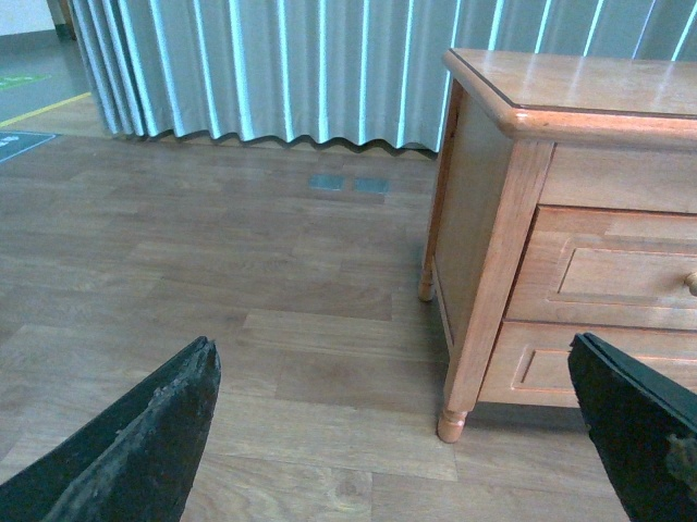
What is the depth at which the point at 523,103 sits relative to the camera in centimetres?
37.9

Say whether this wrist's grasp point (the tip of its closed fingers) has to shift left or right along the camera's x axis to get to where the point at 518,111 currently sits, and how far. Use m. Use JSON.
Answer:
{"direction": "right", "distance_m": 0.138}

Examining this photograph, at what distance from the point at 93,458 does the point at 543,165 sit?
0.426 m

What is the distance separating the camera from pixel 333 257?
114.6 cm

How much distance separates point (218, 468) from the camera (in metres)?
0.635

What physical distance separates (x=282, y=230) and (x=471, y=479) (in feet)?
2.794

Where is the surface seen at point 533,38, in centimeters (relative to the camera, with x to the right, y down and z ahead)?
(65.8, -81.8, 153.2)

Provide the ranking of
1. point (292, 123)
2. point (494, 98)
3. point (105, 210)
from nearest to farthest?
point (494, 98), point (105, 210), point (292, 123)

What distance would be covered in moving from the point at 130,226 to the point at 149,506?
1.344 metres

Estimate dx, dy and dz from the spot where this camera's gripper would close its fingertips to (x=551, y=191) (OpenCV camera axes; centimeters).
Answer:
(18.9, -9.3, 32.1)

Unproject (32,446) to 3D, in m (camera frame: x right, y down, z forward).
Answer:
(-0.483, 0.273, 0.658)

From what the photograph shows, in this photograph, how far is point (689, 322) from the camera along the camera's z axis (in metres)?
0.508

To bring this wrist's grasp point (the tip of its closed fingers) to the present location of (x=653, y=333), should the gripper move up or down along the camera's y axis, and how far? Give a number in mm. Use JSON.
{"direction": "down", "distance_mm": 61}

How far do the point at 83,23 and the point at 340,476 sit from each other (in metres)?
1.882

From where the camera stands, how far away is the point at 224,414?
2.344 ft

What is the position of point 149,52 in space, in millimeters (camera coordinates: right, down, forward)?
(-784, -852, 1701)

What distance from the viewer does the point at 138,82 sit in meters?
1.751

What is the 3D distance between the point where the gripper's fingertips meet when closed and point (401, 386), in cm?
70.5

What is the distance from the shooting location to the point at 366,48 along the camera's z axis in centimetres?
166.4

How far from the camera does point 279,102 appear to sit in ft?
5.893

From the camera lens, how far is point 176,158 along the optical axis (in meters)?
1.775

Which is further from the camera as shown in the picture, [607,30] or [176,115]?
[176,115]

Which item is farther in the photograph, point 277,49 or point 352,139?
point 352,139

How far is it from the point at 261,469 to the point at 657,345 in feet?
1.824

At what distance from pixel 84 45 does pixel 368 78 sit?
1.123 meters

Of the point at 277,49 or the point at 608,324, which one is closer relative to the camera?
the point at 608,324

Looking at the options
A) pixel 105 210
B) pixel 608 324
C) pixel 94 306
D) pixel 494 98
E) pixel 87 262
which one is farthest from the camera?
pixel 105 210
